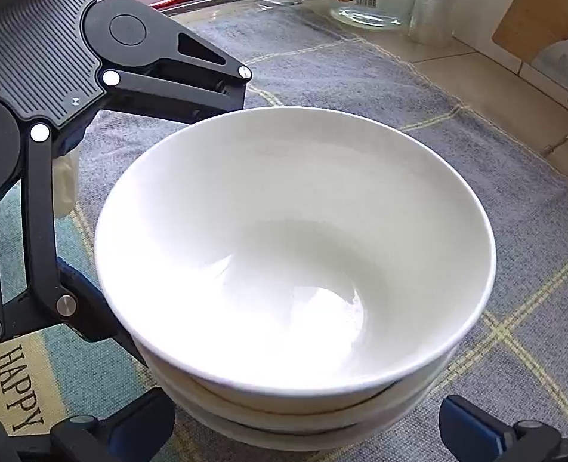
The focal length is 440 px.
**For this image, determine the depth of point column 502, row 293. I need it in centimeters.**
21.6

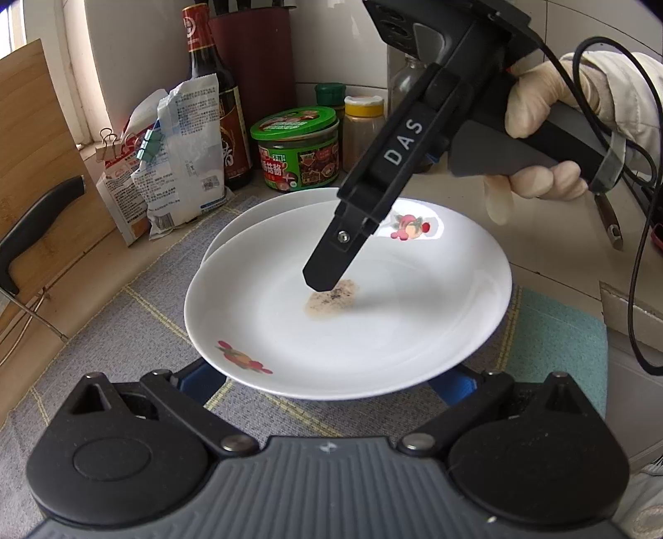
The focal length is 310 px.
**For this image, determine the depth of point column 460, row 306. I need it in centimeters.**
14.0

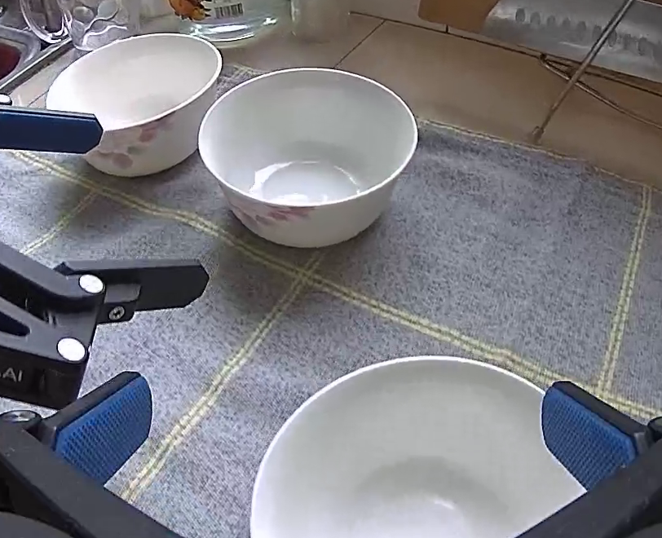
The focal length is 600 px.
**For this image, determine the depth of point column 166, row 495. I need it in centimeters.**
22.7

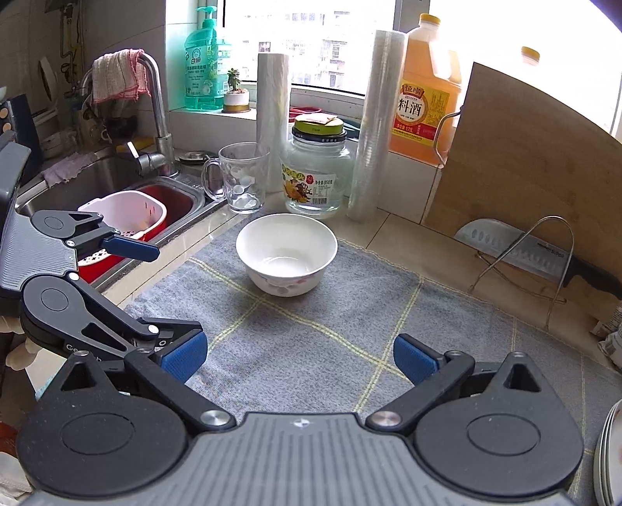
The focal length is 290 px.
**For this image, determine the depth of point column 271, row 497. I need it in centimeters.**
3.2

